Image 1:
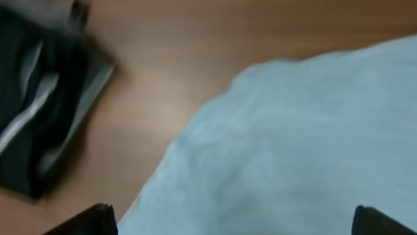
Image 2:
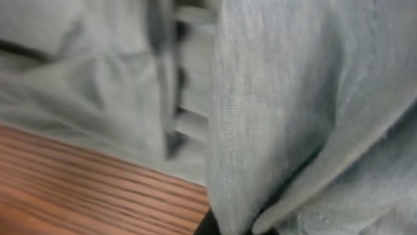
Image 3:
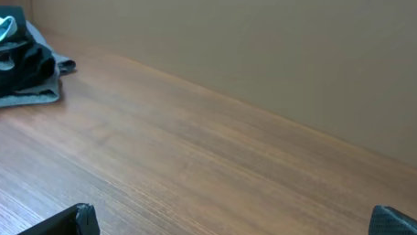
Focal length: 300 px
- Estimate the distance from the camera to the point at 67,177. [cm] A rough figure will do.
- 38 cm.
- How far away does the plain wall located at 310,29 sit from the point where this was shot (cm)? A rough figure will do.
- 55 cm.
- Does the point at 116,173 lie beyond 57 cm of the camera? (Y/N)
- N.
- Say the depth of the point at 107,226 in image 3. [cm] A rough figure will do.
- 32 cm.
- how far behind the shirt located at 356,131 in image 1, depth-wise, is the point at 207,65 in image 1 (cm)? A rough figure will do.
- 10 cm.
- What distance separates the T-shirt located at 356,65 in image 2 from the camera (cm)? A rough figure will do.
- 12 cm.
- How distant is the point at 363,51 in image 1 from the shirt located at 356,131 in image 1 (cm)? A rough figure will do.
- 9 cm.
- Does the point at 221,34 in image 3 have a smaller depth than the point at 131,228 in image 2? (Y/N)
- N.
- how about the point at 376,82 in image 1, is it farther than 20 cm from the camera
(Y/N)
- Y.
